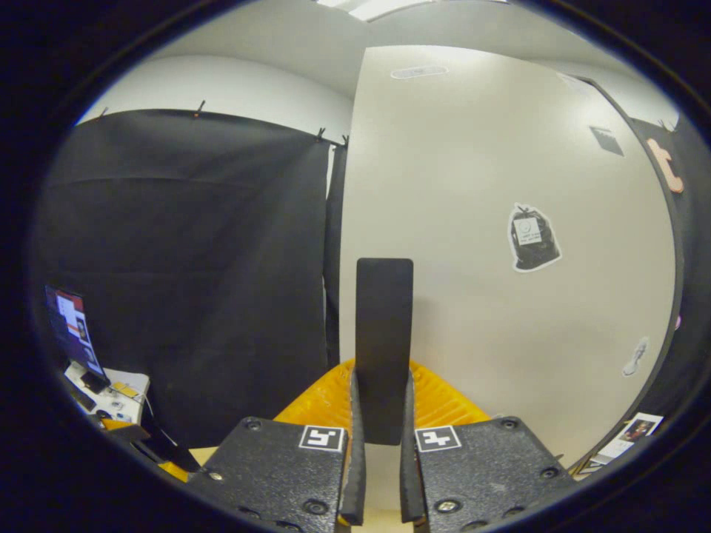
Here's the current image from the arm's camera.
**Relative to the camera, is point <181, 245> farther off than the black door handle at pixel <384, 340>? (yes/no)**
Yes

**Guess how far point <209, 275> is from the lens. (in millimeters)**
554

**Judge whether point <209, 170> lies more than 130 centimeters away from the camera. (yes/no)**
No

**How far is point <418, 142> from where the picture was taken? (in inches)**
6.2

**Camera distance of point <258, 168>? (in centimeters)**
66.3

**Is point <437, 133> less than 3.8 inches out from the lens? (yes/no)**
No

